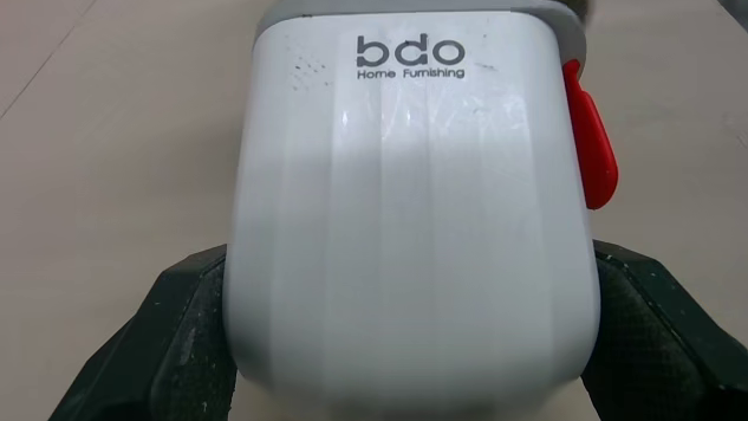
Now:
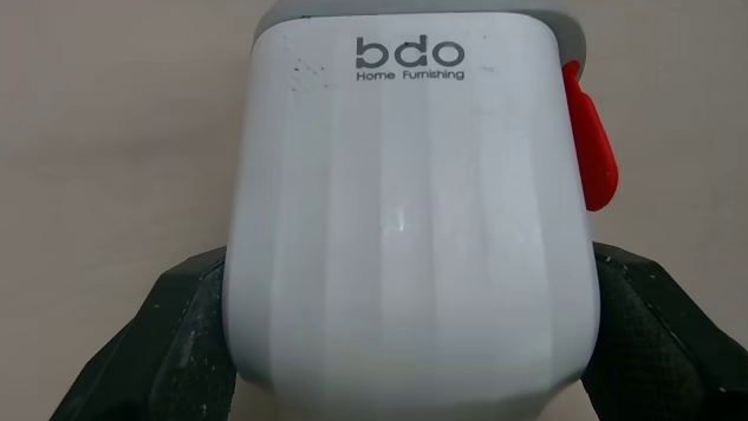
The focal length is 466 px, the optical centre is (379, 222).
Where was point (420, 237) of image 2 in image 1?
moved
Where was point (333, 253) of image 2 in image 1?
moved
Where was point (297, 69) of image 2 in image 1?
moved
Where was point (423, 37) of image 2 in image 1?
moved
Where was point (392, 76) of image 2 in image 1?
moved
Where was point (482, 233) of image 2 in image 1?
moved
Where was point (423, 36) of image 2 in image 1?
moved
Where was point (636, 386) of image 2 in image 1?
on the gripper
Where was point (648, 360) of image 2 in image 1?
on the gripper
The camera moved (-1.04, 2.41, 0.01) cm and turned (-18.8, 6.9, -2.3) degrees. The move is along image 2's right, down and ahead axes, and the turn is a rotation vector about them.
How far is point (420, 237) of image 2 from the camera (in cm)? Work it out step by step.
In image 1: it moved, so can't triangulate
Depth by eye ≈ 6.8 cm
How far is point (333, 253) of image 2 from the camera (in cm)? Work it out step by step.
In image 1: it moved, so can't triangulate
Depth by eye ≈ 6.7 cm
